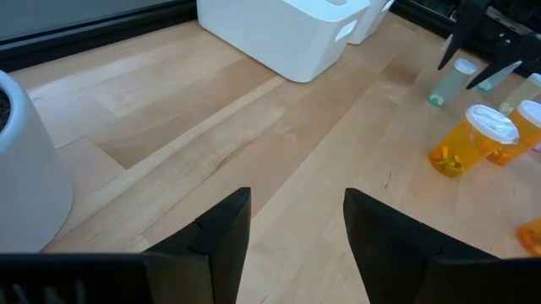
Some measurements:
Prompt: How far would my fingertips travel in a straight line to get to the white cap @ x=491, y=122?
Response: 23.5 centimetres

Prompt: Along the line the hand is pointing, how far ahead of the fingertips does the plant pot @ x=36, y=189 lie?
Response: 2.1 centimetres

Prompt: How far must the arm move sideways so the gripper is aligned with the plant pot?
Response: Left by 12.5 centimetres

